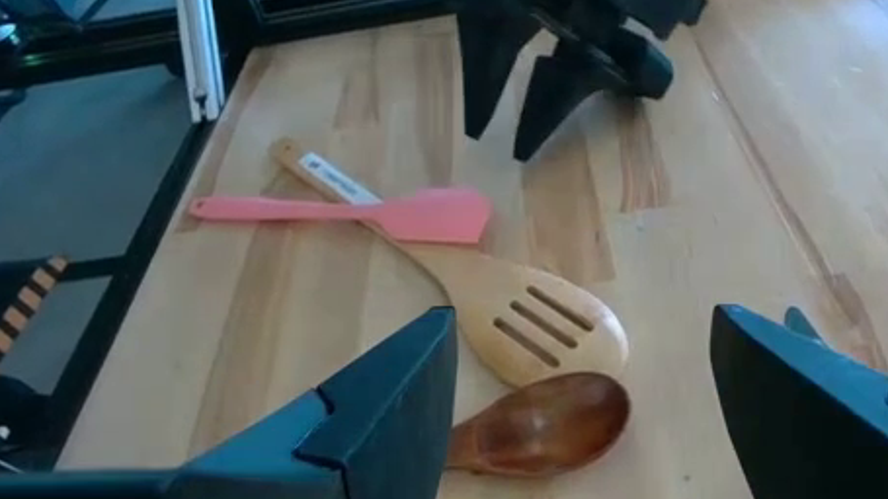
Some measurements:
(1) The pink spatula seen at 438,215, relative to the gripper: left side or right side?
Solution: Left.
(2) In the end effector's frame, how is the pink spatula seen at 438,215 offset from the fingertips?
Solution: 6.7 cm to the left, then 6.2 cm down, then 24.2 cm forward.
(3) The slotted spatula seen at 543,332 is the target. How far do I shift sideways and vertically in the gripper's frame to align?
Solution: 0.9 cm to the left, then 9.5 cm down.
